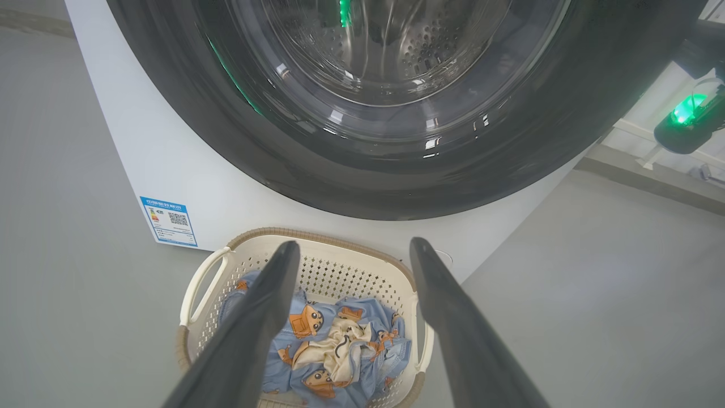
Out of pixel (382, 310) and pixel (559, 75), closest to the camera is pixel (559, 75).
The washing machine door near (396, 175) appears at a camera distance of 32.6 cm.
Comparing pixel (427, 64) with pixel (506, 274), the object at greater depth is pixel (506, 274).
The camera is separated from pixel (643, 58) by 21.8 cm.
